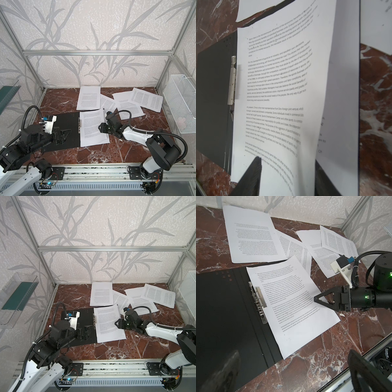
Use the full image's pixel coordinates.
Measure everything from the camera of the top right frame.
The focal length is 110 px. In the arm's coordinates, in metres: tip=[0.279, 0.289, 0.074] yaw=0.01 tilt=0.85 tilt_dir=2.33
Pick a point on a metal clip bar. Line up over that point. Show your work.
Metal clip bar: pixel (232, 79)
Where the gripper would land: (310, 145)
Error right in the picture ~ -0.149 m
Error up in the picture ~ 0.099 m
Picture right, in the arm's axes = (cos(yaw), sin(yaw)) = (cos(0.01), sin(0.01)) = (1.000, 0.010)
Picture up, in the arm's axes = (-sin(yaw), cos(yaw)) = (-0.010, 1.000)
Move = error right * picture right + error up * picture up = -0.149 * (1.000, 0.010) + 0.099 * (-0.010, 1.000) = (-0.150, 0.098) m
Goal = tip + move = (0.279, 0.289) + (-0.150, 0.098) = (0.129, 0.387) m
Length of the move = sqrt((-0.150)**2 + 0.098**2) = 0.179 m
Lined up to begin with (within 0.02 m)? 0.179 >= 0.02, so no
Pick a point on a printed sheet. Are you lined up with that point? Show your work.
Printed sheet: pixel (274, 93)
Where the gripper would land: (310, 145)
Error right in the picture ~ -0.057 m
Error up in the picture ~ 0.068 m
Picture right, in the arm's axes = (cos(yaw), sin(yaw)) = (cos(0.01), sin(0.01)) = (1.000, 0.010)
Picture up, in the arm's axes = (-sin(yaw), cos(yaw)) = (-0.010, 1.000)
Move = error right * picture right + error up * picture up = -0.057 * (1.000, 0.010) + 0.068 * (-0.010, 1.000) = (-0.058, 0.067) m
Goal = tip + move = (0.279, 0.289) + (-0.058, 0.067) = (0.221, 0.356) m
Length of the move = sqrt((-0.058)**2 + 0.067**2) = 0.089 m
Lined up (within 0.02 m)? 0.089 >= 0.02, so no
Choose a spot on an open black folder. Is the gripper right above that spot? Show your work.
Open black folder: pixel (211, 101)
Where the gripper would land: (310, 145)
Error right in the picture ~ -0.292 m
Error up in the picture ~ 0.067 m
Picture right, in the arm's axes = (cos(yaw), sin(yaw)) = (cos(0.01), sin(0.01)) = (1.000, 0.010)
Picture up, in the arm's axes = (-sin(yaw), cos(yaw)) = (-0.010, 1.000)
Move = error right * picture right + error up * picture up = -0.292 * (1.000, 0.010) + 0.067 * (-0.010, 1.000) = (-0.293, 0.064) m
Goal = tip + move = (0.279, 0.289) + (-0.293, 0.064) = (-0.014, 0.353) m
Length of the move = sqrt((-0.293)**2 + 0.064**2) = 0.300 m
Lined up (within 0.02 m)? 0.300 >= 0.02, so no
